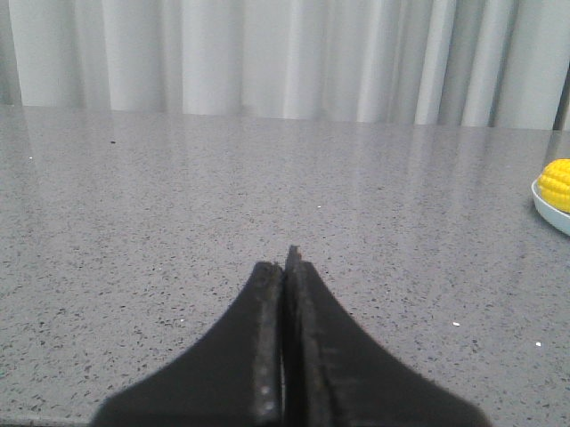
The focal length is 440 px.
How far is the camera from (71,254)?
12.30 inches

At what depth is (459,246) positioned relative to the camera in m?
0.348

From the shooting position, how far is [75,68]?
0.774 metres

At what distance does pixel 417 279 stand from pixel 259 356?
25.0cm

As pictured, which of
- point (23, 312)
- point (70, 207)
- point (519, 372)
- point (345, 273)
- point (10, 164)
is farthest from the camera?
point (10, 164)

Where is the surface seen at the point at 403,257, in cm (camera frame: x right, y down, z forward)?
(8.8, 4.8, 32.8)

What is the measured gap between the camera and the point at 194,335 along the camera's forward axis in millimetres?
238

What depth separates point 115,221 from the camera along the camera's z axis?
0.367 metres

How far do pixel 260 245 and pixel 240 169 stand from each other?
7.39 inches

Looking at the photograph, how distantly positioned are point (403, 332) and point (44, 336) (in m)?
0.195

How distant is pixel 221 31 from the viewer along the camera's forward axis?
0.736 m

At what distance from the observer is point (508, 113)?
79.8cm

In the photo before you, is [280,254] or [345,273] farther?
[280,254]

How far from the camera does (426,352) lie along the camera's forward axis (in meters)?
0.234

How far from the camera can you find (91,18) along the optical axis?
73.7cm

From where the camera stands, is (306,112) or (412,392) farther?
(306,112)

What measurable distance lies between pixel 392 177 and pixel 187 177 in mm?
230

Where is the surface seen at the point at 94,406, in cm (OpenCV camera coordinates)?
(-8.4, 9.3, 19.4)

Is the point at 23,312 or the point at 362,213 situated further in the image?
the point at 362,213

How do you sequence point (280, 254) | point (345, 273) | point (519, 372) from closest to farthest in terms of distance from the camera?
point (519, 372), point (345, 273), point (280, 254)

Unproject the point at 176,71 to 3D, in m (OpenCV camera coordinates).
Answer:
(-0.192, -0.215, 0.772)

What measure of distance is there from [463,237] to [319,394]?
33.0cm

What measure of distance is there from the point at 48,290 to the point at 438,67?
0.682m
